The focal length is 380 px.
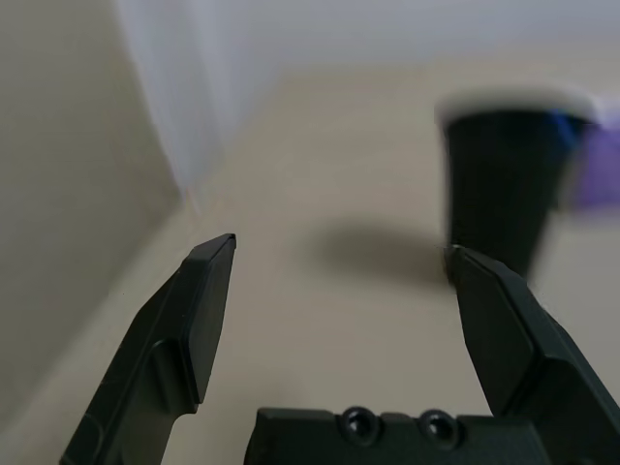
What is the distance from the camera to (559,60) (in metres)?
0.729

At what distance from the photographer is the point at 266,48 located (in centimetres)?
96.2

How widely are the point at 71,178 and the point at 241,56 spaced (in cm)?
51.0

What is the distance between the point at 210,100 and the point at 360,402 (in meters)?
1.005

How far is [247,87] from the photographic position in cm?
102.2

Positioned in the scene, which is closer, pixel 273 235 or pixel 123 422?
pixel 123 422

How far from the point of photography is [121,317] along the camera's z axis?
0.324 metres

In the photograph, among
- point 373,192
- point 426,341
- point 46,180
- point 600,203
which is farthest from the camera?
point 46,180

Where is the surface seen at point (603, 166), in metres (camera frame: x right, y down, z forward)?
(0.236, -0.056, 0.301)

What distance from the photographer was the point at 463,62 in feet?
2.755

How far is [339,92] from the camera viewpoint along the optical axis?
0.797m

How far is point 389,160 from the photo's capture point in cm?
49.1

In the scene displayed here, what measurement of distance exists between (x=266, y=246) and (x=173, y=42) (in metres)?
0.804

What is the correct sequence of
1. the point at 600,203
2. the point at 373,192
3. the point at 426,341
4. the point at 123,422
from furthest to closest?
the point at 373,192 → the point at 600,203 → the point at 426,341 → the point at 123,422

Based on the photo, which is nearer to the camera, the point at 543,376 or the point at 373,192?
the point at 543,376

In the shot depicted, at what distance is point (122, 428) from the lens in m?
0.063

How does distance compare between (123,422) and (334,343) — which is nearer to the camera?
(123,422)

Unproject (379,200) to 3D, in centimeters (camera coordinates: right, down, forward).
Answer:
(7.7, -3.9, 41.4)

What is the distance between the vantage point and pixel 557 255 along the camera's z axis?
300 mm

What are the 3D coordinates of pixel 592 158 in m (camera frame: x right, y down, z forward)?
(0.225, -0.061, 0.297)

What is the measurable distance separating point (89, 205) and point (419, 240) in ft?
2.451

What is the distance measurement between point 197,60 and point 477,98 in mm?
716

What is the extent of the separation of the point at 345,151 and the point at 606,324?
36.7cm
